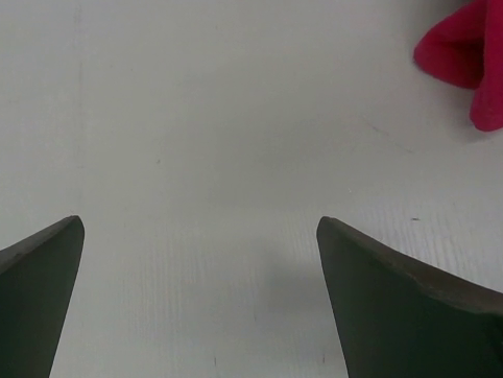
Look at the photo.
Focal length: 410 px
Is the red t-shirt @ (x=488, y=30) positioned less than 0.4 metres from the arm's fingertips? Answer yes or no.
=> Yes.
